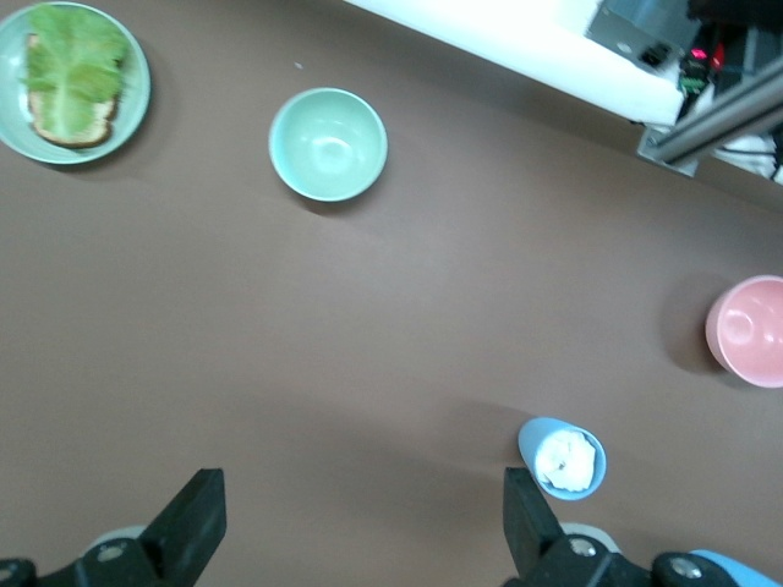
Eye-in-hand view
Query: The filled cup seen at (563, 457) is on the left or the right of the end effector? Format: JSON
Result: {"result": "right"}
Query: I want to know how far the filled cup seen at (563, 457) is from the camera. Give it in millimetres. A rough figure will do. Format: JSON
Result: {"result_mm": 544}
